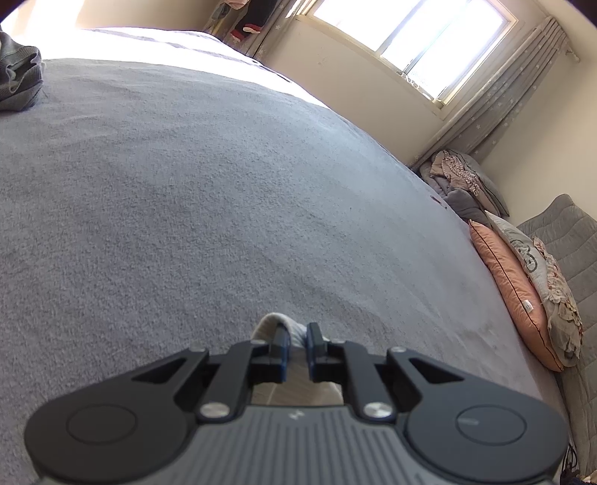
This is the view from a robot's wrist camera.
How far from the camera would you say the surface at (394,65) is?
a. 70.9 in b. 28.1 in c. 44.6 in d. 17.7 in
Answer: a
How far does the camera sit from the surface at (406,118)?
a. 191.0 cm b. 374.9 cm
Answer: a
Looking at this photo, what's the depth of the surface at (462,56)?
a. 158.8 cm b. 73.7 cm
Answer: a
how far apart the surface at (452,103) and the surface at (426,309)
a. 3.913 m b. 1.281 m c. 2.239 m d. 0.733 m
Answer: c
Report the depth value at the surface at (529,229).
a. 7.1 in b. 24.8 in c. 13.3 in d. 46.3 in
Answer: d
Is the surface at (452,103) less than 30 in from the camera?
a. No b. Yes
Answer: a
